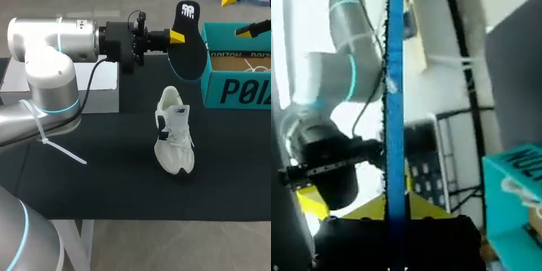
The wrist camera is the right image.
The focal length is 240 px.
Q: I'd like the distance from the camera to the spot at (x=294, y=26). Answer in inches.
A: Its depth is about 112.1 inches.
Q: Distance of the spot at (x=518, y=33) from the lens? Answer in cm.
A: That's 56.7 centimetres.
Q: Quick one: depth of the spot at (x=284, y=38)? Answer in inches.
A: About 110.5 inches from the camera.
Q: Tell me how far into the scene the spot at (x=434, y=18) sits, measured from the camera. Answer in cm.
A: Its depth is about 303.1 centimetres.
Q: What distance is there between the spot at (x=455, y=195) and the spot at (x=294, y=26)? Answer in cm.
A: Looks like 328.0 centimetres.
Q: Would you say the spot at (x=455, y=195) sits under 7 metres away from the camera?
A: yep
